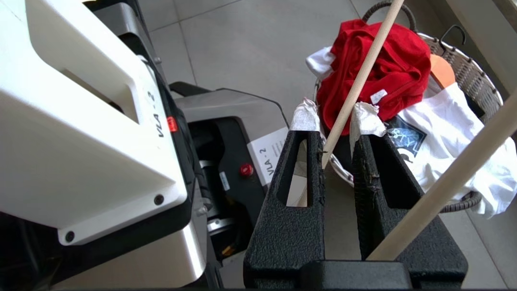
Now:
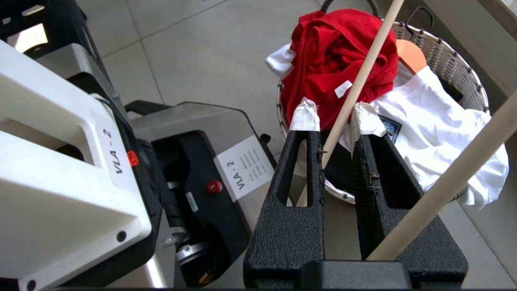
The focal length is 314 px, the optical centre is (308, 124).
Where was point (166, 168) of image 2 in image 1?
[200, 148]
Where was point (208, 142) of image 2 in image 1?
[243, 128]
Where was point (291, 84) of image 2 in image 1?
[330, 86]
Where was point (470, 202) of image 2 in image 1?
[481, 211]
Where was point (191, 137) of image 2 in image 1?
[227, 122]
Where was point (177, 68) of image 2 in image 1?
[212, 52]
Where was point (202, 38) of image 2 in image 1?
[238, 26]
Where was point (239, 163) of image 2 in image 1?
[270, 150]
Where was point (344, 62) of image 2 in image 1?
[382, 72]
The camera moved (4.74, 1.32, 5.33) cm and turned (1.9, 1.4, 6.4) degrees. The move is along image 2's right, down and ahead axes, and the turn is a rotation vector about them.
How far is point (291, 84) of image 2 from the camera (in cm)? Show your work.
Match in image 1: (330, 86)
Lens distortion: small
Without the rotation = (330, 86) rotated by (-1.9, -1.4, -6.4) degrees = (318, 95)
Parallax in x = 318 − 291 = 27 px
Pixels from centre = 318 − 308 = 10 px
Depth = (focal length × move right − pixels from centre × move ahead) / parallax = (314 × 4.74 − 10 × 5.33) / 27 = (1488.36 − 53.3) / 27 = 1435.06 / 27 = 53.2 cm
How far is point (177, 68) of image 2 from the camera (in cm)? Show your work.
Match in image 1: (212, 52)
Lens distortion: small
Without the rotation = (212, 52) rotated by (-1.9, -1.4, -6.4) degrees = (197, 74)
Parallax in x = 197 − 177 = 20 px
Pixels from centre = 197 − 308 = -111 px
Depth = (focal length × move right − pixels from centre × move ahead) / parallax = (314 × 4.74 − (-111) × 5.33) / 20 = (1488.36 − (-591.63)) / 20 = 2079.99 / 20 = 104.0 cm
